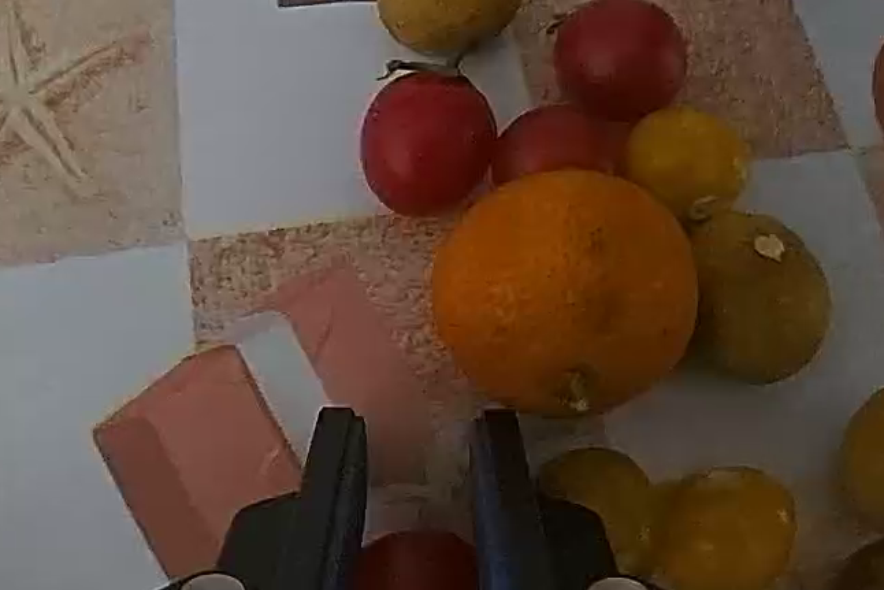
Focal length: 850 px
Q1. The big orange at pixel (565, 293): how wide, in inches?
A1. It measures about 1.4 in.

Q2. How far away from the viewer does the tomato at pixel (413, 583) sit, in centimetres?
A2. It's roughly 10.8 cm from the lens.

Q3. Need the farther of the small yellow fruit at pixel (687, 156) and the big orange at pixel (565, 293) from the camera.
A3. I'd go with the small yellow fruit.

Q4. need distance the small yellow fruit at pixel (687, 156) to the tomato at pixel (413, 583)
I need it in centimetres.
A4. Estimated: 7.8 cm.

